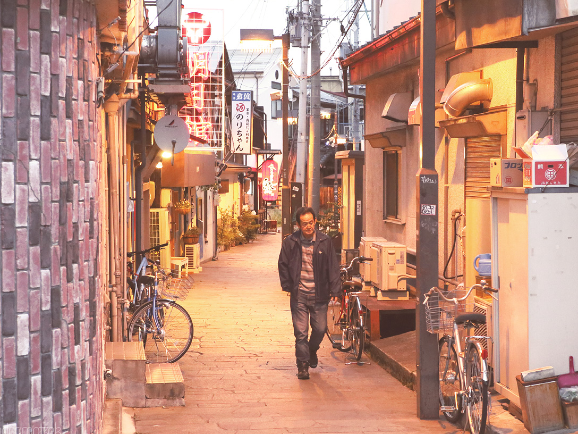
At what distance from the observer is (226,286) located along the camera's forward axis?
20.0 metres

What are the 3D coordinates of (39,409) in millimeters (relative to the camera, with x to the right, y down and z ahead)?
(-1423, 1094, 4014)

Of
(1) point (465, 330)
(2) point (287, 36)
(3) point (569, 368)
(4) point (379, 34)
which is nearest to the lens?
(3) point (569, 368)

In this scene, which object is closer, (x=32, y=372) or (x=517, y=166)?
(x=32, y=372)

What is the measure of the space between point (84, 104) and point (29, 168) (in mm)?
698

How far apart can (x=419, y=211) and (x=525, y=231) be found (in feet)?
4.07

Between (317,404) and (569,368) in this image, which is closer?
(569,368)

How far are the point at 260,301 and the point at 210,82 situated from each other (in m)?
6.67

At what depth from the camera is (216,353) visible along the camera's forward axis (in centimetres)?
1130

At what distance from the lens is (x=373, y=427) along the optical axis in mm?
7307

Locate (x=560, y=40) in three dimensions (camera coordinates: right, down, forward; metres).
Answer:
(3.00, -1.95, 7.68)

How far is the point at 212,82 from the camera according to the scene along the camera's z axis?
23516 millimetres

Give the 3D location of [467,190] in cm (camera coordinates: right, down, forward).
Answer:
(273, -41, 1061)

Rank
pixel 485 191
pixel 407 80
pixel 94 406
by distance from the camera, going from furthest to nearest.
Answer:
1. pixel 407 80
2. pixel 485 191
3. pixel 94 406

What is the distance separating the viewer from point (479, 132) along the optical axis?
946 cm

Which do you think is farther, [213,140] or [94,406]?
[213,140]

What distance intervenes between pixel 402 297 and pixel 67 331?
867 cm

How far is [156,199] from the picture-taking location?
66.3ft

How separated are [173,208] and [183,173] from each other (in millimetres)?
3246

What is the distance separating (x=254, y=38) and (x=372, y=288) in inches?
475

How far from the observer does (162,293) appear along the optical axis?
10926mm

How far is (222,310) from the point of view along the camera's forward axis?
15844 millimetres

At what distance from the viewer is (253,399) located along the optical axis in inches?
335
